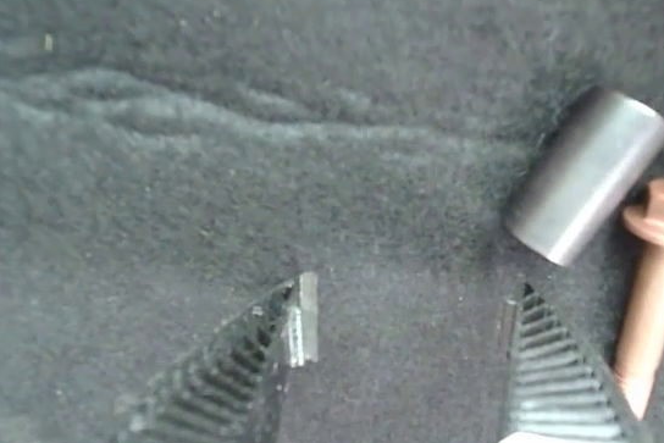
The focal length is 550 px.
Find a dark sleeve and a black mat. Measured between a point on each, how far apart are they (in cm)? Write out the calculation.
Dark sleeve: at (586, 192), depth ≈ 11.9 cm
Black mat: at (225, 116), depth ≈ 12.7 cm
Offset across the image ≈ 8.1 cm
Depth offset = 12.7 − 11.9 = 0.8 cm
Distance = √(offset across the image² + depth offset²) = √(8.1² + 0.8²) = 8.1 cm
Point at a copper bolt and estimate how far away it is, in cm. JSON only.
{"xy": [663, 264], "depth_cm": 13.1}
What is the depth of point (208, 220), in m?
0.13
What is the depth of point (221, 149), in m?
0.13
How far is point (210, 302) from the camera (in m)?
0.14
